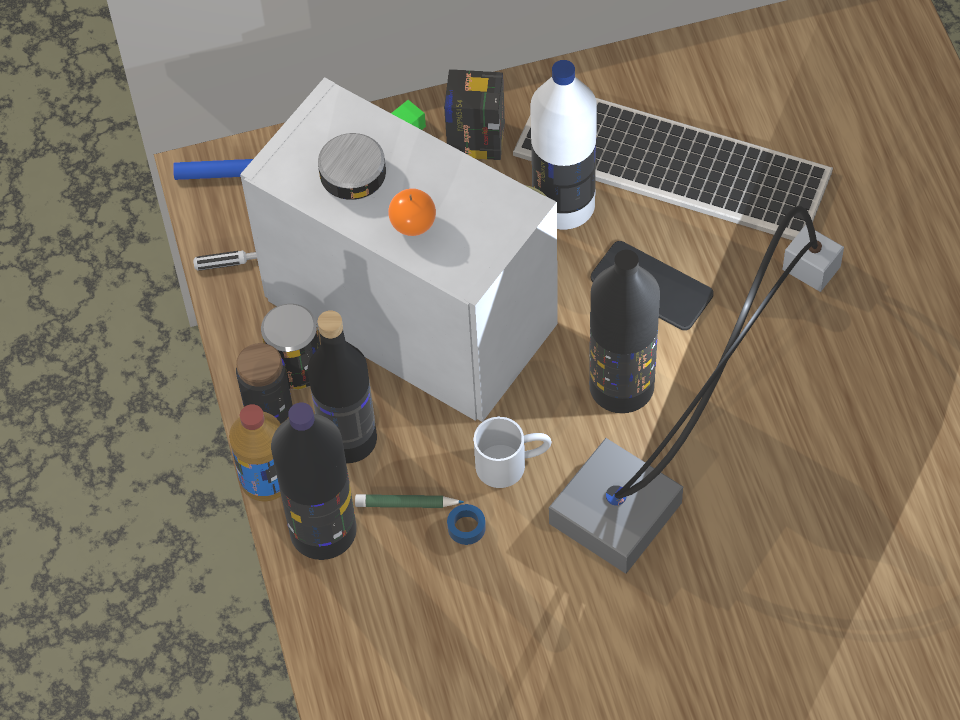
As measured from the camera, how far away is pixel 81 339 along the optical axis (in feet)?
14.347

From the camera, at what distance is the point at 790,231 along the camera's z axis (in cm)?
340.3

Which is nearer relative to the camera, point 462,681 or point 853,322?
point 462,681

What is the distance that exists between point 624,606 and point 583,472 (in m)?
0.182

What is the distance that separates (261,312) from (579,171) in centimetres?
47.9

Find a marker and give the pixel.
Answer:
(405, 501)

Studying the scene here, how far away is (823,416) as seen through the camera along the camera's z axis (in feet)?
10.723

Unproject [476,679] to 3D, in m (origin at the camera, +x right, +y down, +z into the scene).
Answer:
(-0.004, 0.403, 3.092)

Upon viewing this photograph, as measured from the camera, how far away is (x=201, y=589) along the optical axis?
4.115m

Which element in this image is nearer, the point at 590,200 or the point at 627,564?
the point at 627,564

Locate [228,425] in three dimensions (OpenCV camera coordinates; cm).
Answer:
(-33.8, 8.8, 329.0)

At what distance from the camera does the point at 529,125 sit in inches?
138.14

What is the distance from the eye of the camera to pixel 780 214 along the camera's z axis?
11.201 ft

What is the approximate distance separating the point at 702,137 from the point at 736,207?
0.128 meters

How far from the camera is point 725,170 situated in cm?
345.8

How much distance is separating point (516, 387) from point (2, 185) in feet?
5.241

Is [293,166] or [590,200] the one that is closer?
[293,166]

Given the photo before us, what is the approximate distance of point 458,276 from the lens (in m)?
3.049
